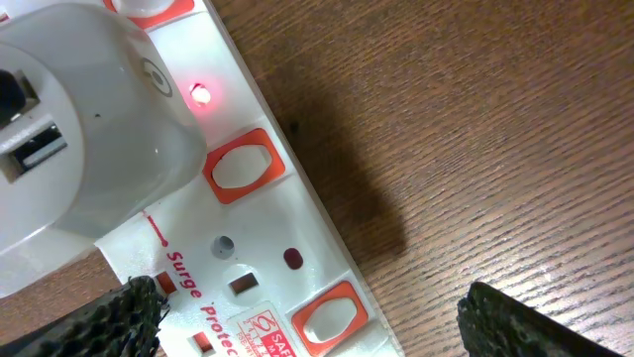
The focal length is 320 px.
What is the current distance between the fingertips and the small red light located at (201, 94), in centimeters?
approx 6.7 cm
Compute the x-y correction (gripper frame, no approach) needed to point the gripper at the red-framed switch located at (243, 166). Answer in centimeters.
left by 2.1 cm, up by 3.4 cm
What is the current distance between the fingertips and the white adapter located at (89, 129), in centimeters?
approx 7.1 cm
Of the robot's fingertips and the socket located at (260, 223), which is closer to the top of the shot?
the socket located at (260, 223)
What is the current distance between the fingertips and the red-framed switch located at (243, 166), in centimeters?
approx 4.4 cm
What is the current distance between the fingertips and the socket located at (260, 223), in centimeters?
approx 2.7 cm
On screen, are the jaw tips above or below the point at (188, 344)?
above
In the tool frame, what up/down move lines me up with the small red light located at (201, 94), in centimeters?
up by 5.4 cm
